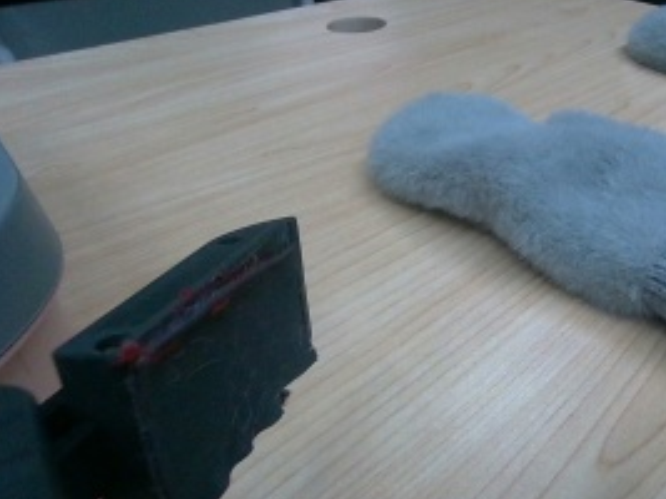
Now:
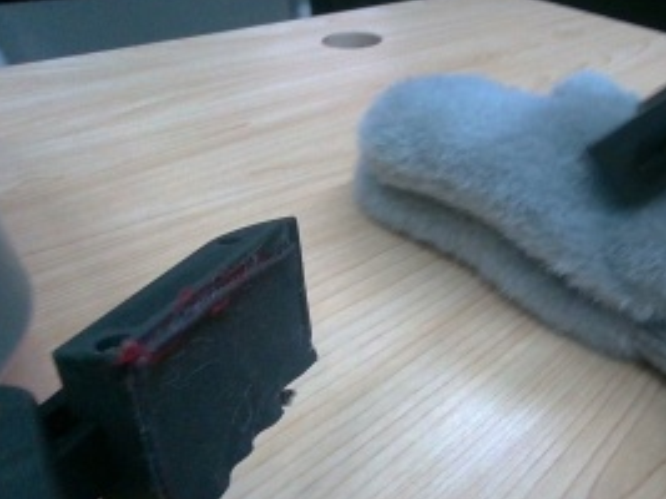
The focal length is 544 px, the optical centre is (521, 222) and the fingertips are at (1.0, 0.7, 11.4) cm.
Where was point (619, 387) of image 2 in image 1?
[632, 345]
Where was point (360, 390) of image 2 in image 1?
[375, 355]
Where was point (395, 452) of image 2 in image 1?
[412, 412]
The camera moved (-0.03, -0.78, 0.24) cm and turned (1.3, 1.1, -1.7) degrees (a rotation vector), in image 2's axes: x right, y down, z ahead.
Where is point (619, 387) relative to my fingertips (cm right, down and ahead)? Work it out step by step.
Match in image 1: (632, 345)
Lens distortion: small, but the parallax is too slight for a reliable depth
Estimated depth ≈ 17.6 cm
Right of the camera = (x - centre x) * depth / focal length = (619 - 521) * 17.6 / 544 = 3.2 cm
Down from the camera = (y - centre y) * depth / focal length = (387 - 222) * 17.6 / 544 = 5.3 cm
From the fingertips = (right, down, depth) - fingertips = (3.2, 5.3, 17.6) - (1.0, 0.7, 11.4) = (2.2, 4.6, 6.2) cm
Would closing now pinch that exact spot? no
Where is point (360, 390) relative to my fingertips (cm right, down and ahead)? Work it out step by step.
Match in image 1: (375, 355)
Lens distortion: small
Corrected for the turn = (375, 355) rotated by (-1.3, -1.1, 1.7) degrees = (359, 364)
Parallax in y = 364 - 390 = -26 px
Pixels from centre = 364 - 222 = 142 px
Depth = (focal length * move down - pixels from centre * move ahead) / parallax = (544 * (-0.78) - 142 * 0.24) / (-26) = (-424.32 - 34.08) / (-26) = -458.4 / (-26) = 17.6 cm
Right of the camera = (x - centre x) * depth / focal length = (360 - 521) * 17.6 / 544 = -5.2 cm
Down from the camera = (y - centre y) * depth / focal length = (390 - 222) * 17.6 / 544 = 5.4 cm
From the fingertips = (right, down, depth) - fingertips = (-5.2, 5.4, 17.6) - (1.0, 0.7, 11.4) = (-6.2, 4.7, 6.2) cm
Would closing now pinch that exact spot? no
